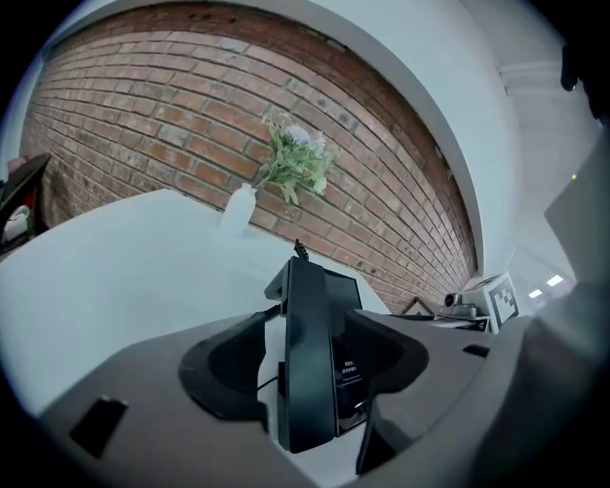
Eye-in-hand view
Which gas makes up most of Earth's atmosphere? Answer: Nitrogen makes up most of Earth's atmosphere.
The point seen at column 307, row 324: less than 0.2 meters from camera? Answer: Yes
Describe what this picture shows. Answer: A wide-angle view from a gripper shows a black device between its fingers, with a white table, flowers in a white vase and a brick wall beyond.
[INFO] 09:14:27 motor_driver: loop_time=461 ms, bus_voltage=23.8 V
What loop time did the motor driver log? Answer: The logged loop time was 461 ms.
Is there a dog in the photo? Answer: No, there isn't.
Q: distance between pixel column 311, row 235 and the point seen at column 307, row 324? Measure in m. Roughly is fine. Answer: 0.40
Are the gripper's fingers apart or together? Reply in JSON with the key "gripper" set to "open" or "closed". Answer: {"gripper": "open"}
